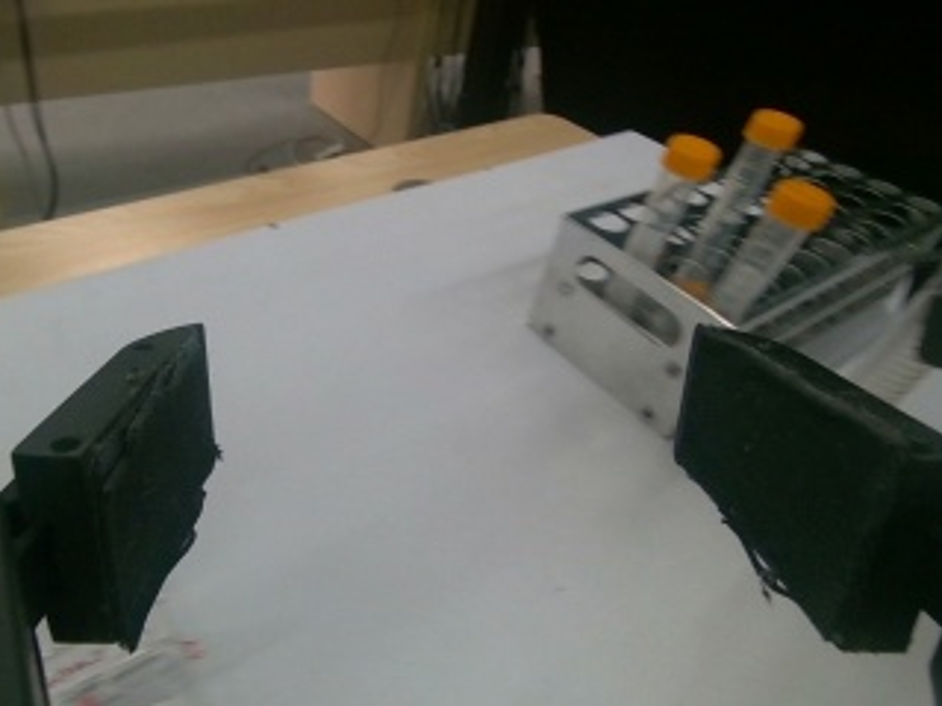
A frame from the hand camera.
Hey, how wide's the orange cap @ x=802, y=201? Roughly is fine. approx. 2 cm
